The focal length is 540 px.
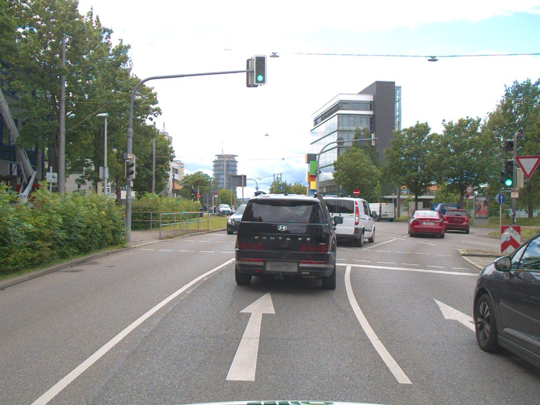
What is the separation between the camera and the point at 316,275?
359 inches

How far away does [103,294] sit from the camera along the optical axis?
9414 mm

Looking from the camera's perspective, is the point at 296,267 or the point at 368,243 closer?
the point at 296,267

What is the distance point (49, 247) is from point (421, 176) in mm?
47611

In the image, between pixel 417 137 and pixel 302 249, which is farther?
pixel 417 137

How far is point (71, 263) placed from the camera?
13354 millimetres

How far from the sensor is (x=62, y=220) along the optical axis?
12935mm

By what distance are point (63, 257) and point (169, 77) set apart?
8292mm

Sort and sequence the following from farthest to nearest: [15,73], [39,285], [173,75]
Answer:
[15,73] → [173,75] → [39,285]

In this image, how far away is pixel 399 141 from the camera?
191ft

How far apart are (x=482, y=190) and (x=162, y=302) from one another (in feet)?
154

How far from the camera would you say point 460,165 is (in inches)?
1913

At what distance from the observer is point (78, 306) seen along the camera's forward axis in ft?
27.4

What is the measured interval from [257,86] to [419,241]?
1153 cm

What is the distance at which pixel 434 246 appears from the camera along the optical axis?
2340 centimetres

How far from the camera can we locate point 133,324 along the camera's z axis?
691 cm

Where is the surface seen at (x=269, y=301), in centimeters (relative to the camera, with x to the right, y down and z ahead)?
(0, 150, 870)

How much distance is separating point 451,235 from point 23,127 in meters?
25.4

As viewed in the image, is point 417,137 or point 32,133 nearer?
point 32,133

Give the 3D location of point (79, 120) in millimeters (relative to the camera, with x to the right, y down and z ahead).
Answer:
(-11874, -4872, 33845)

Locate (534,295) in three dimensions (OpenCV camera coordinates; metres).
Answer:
(2.40, 0.81, 5.00)

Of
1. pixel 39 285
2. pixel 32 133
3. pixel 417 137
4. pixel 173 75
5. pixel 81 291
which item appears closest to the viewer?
pixel 81 291

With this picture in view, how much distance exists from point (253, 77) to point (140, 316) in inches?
520
